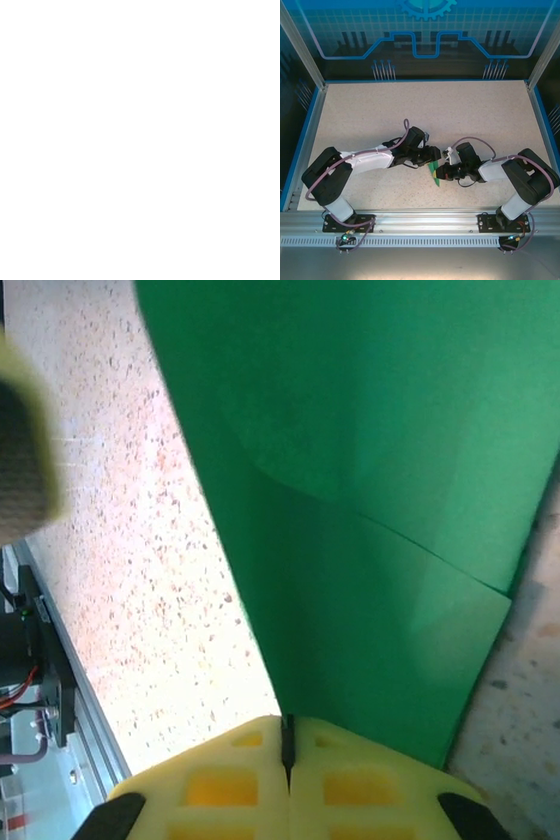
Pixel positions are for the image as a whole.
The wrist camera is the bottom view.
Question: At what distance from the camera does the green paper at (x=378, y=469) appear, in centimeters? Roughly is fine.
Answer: 9 cm

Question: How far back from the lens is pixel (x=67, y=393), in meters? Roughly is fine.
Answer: 0.29 m

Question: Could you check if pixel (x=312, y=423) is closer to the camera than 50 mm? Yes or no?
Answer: no

